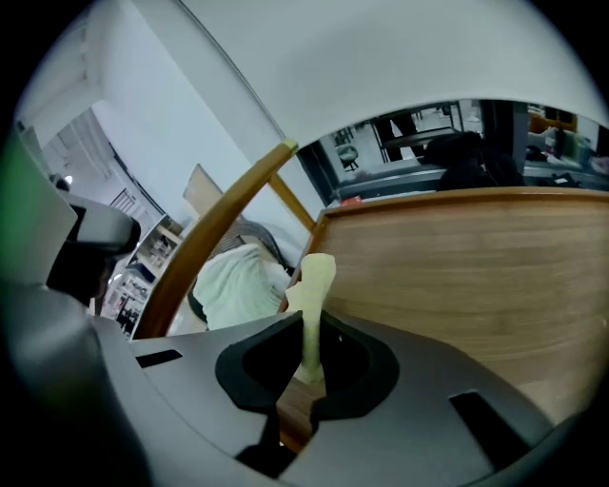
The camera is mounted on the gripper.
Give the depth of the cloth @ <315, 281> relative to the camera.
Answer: around 106 mm
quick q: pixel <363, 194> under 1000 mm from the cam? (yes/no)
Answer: yes
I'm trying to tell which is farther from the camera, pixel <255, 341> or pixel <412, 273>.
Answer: pixel <412, 273>
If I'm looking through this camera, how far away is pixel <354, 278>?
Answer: around 155 mm
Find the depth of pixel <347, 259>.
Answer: around 175 mm
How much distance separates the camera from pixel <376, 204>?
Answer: around 187 mm
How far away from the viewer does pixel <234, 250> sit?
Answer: around 672 mm
